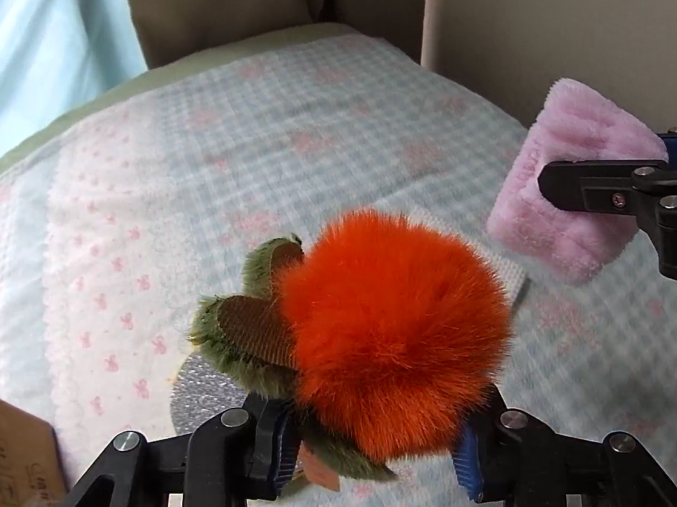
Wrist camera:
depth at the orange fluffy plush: 8.0 cm
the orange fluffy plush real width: 5.6 cm
